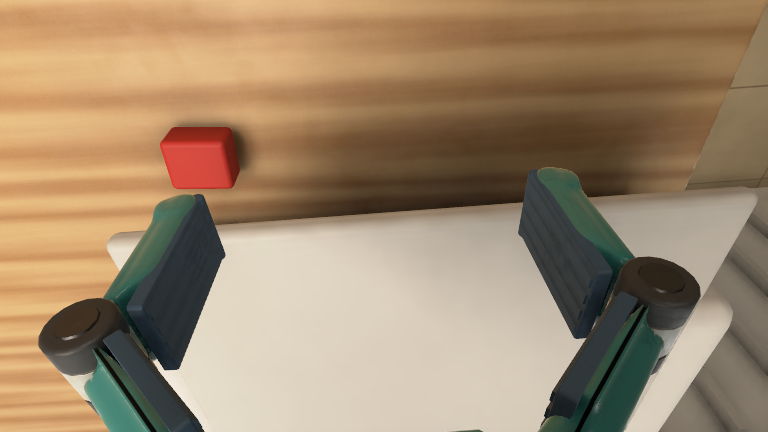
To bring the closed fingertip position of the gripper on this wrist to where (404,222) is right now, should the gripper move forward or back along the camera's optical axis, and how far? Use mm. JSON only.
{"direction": "forward", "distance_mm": 59}

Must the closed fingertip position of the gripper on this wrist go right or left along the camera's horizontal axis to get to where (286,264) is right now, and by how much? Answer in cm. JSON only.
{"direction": "left", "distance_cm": 4.1}

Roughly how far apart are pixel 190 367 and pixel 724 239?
0.289 metres

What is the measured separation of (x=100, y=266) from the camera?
39.8 centimetres

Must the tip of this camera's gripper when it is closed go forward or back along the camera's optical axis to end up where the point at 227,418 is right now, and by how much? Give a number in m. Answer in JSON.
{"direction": "forward", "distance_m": 0.147}

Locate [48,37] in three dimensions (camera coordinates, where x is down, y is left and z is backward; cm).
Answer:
(-11.5, 21.6, -27.9)

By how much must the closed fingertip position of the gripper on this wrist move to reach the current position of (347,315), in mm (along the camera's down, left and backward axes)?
(54, 15, -92)

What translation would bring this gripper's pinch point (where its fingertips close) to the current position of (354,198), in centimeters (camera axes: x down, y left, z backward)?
(-1.4, 2.1, -23.1)

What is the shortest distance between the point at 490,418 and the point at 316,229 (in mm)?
202

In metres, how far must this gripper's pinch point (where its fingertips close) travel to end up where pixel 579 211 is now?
0.060

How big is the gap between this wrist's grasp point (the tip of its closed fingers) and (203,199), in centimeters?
4.9

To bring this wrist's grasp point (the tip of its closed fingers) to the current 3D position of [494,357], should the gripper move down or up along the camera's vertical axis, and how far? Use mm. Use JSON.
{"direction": "down", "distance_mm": 86}

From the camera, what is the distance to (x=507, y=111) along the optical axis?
1.073ft

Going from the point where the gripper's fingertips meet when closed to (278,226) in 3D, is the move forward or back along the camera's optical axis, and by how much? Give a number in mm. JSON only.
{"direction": "forward", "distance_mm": 59}

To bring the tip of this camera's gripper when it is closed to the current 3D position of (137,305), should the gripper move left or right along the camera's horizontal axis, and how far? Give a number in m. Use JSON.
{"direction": "left", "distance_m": 0.049}

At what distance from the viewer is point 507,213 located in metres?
0.195

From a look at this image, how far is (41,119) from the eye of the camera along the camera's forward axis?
12.25 inches

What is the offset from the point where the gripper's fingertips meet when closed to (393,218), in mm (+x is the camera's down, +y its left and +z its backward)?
(2, -9, -60)

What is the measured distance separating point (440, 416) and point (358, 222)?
176 millimetres

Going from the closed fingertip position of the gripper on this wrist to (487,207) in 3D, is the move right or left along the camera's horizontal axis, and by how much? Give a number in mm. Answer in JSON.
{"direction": "right", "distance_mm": 52}
